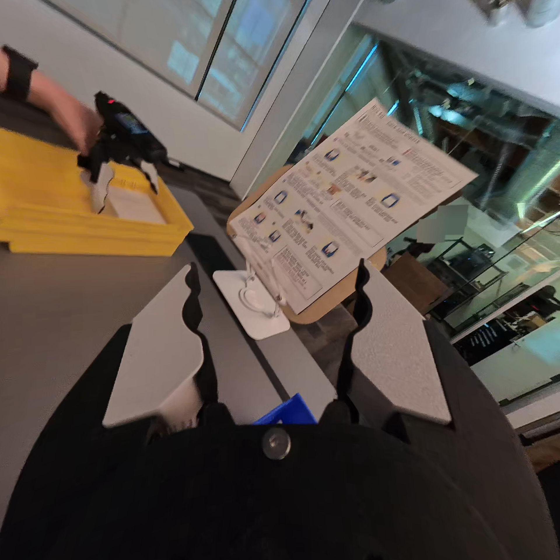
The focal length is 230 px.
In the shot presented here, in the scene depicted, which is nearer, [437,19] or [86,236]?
[86,236]

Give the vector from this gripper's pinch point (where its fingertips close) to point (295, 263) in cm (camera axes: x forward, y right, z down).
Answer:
(34.1, 3.4, -2.2)

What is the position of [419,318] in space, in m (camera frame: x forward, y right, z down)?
(0.088, 0.053, 0.015)

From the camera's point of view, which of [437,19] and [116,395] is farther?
[437,19]

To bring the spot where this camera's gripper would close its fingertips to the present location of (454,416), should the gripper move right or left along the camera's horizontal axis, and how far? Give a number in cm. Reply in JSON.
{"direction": "right", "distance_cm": 4.5}

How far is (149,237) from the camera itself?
1.624 ft

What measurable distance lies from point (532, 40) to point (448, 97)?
5.146 feet

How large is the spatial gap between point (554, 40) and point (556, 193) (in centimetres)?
349.1

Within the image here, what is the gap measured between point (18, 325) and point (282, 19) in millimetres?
3785

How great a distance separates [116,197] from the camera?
0.527 meters

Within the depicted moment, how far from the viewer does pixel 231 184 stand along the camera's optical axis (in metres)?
3.710

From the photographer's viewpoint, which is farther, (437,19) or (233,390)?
(437,19)

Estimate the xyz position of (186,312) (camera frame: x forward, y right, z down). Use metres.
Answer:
(0.093, -0.037, 0.013)

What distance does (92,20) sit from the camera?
1.876 metres

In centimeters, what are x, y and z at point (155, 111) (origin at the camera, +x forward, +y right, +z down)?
(249.7, -132.2, -179.3)

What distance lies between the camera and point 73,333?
34.1cm

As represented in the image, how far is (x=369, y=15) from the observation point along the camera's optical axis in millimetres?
2571

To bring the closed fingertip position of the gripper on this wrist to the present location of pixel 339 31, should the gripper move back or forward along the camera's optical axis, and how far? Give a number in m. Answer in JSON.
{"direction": "forward", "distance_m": 2.480}

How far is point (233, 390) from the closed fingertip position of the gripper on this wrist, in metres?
0.358

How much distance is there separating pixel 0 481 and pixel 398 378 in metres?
0.370

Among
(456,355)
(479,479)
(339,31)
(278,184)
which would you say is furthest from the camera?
(339,31)

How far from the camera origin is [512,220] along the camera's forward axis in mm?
4732

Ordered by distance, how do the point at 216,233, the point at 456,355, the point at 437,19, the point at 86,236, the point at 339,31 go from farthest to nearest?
1. the point at 339,31
2. the point at 437,19
3. the point at 216,233
4. the point at 86,236
5. the point at 456,355

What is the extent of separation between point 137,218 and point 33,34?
254.9 centimetres

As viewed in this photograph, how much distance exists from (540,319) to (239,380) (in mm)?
5599

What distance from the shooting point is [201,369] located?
2.77 inches

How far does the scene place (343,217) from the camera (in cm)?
47.8
